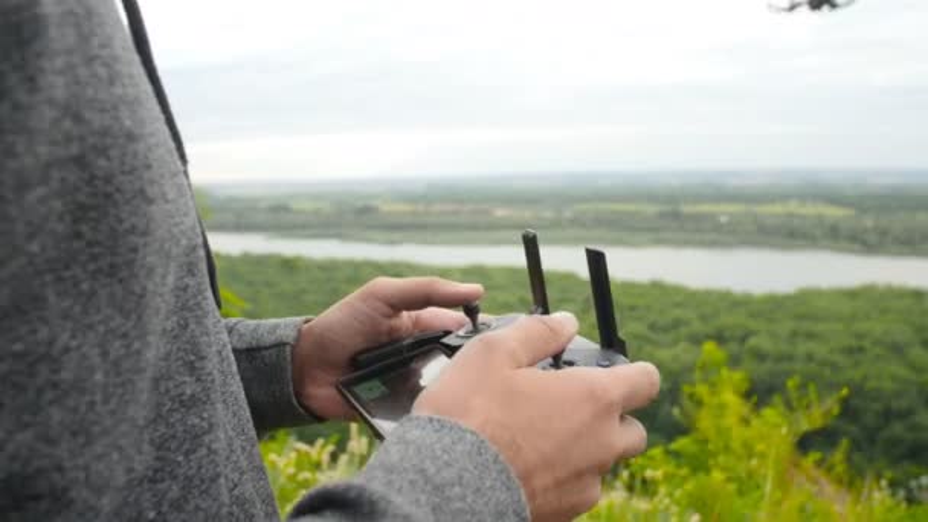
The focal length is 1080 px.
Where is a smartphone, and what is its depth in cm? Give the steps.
Pixel: (393, 386)
Endpoints: (357, 411), (447, 350)
Size in pixels = √((447 - 357)² + (411 - 350)²) = 109 px
Real size ≈ 7.5 cm
Distance from the camera = focal length × real size / size in pixels = 1080 × 7.5 / 109 = 74.3 cm
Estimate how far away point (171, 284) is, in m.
0.522
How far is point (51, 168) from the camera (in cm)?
48.7
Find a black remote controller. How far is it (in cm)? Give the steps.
Pixel: (432, 350)
Endpoints: (341, 393), (609, 298)
Size in pixels = √((609 - 341)² + (393 - 298)²) = 284 px
Real size ≈ 19.8 cm
Distance from the camera = focal length × real size / size in pixels = 1080 × 19.8 / 284 = 75.3 cm
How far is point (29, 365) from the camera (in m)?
0.485
